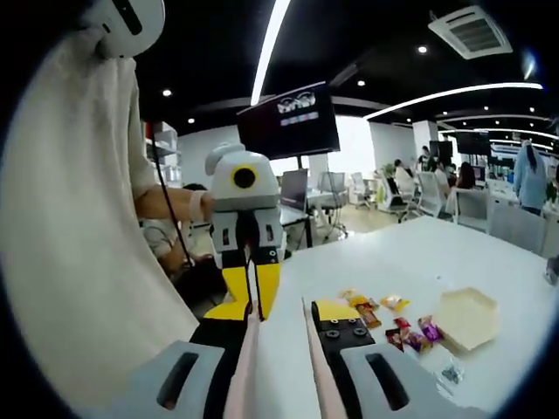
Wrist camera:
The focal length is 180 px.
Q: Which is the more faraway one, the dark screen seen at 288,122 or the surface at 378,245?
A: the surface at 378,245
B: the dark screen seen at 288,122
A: B
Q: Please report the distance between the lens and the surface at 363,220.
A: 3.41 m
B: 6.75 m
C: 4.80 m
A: A
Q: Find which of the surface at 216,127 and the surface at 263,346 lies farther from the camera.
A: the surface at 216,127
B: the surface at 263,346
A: A
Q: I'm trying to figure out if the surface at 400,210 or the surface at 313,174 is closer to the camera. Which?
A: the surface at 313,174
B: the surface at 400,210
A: B
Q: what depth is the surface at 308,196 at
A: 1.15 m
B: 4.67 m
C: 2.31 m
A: C
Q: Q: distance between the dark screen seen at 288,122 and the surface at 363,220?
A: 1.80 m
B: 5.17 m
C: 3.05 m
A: C
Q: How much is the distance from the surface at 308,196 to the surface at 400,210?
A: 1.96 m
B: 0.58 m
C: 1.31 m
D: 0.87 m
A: C
